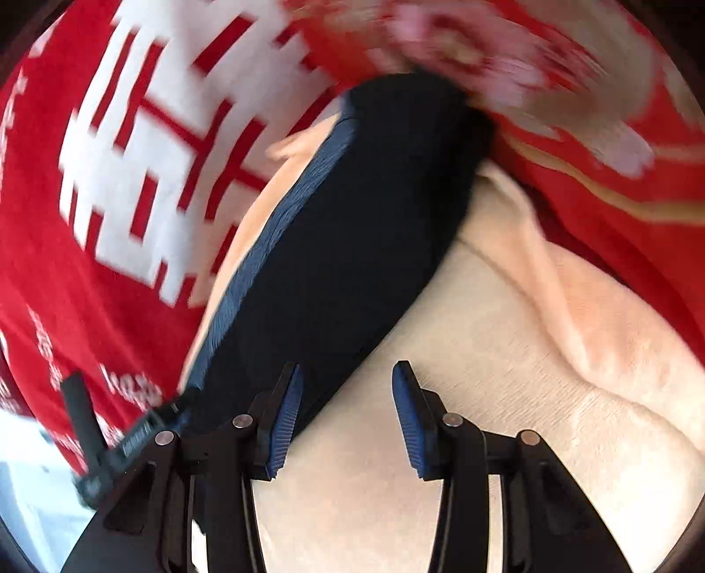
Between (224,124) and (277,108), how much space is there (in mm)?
49

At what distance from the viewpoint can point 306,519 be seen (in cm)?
13.2

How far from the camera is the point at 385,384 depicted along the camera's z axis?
0.123 m

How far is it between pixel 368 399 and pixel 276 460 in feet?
0.205

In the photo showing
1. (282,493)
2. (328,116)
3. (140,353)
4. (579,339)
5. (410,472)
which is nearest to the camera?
(579,339)

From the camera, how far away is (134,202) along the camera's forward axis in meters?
0.187

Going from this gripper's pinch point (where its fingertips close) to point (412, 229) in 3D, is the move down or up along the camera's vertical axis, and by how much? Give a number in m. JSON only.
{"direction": "up", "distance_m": 0.070}

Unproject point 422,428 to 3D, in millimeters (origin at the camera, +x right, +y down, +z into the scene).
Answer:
(23, 40, 75)

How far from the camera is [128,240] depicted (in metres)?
0.207

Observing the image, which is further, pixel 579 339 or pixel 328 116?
pixel 328 116

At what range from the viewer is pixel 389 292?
13.1cm

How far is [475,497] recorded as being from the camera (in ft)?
0.151

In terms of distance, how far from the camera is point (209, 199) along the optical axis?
0.219 m

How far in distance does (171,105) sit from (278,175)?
0.400 ft

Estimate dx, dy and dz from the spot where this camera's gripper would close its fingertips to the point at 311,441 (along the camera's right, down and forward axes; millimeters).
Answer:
(-22, 46, 13)

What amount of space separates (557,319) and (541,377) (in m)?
0.023

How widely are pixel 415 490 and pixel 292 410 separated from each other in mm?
65

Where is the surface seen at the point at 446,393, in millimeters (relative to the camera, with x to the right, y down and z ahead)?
(41, 39, 103)

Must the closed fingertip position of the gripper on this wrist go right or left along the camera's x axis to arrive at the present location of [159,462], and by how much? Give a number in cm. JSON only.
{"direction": "left", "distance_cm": 5.4}

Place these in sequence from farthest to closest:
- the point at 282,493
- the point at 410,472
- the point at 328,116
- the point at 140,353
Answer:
the point at 140,353, the point at 328,116, the point at 282,493, the point at 410,472

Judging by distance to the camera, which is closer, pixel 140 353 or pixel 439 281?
pixel 439 281

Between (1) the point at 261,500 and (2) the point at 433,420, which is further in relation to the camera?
(1) the point at 261,500

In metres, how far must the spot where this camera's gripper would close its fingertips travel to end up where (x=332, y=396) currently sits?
0.022

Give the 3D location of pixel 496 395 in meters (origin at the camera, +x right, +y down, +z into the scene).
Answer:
(0.057, 0.037, 0.090)

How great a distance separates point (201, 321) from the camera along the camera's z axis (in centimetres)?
30.0

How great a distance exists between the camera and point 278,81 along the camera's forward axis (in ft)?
0.574

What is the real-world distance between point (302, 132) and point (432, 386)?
0.742 feet
